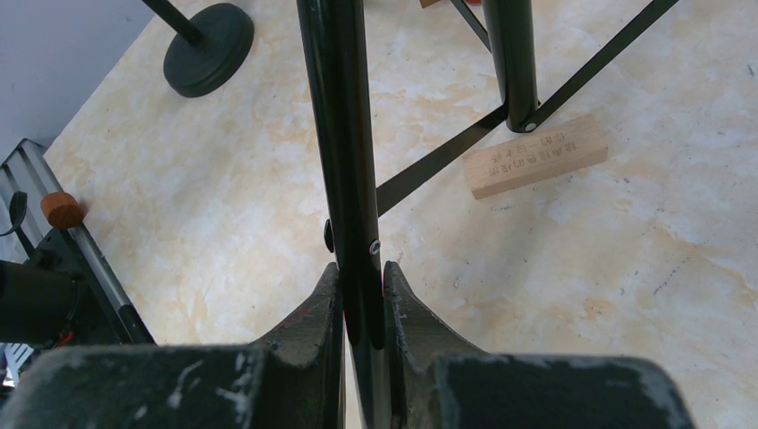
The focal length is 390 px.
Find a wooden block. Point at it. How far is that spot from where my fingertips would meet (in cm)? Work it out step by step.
Where the fingertips would meet: at (369, 270), depth ≈ 14.9 cm
Wooden block: at (556, 151), depth ≈ 21.4 cm
Forward = object depth - fingertip depth = 21.4 - 14.9 = 6.5 cm
Right of the fingertips ≈ 10.2 cm
Down from the fingertips ≈ -5.7 cm
Distance = sqrt(forward^2 + right^2 + down^2) = sqrt(6.5^2 + 10.2^2 + (-5.7)^2) = 13.4 cm
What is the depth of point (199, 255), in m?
0.314
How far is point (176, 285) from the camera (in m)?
0.313
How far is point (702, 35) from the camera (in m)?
0.218
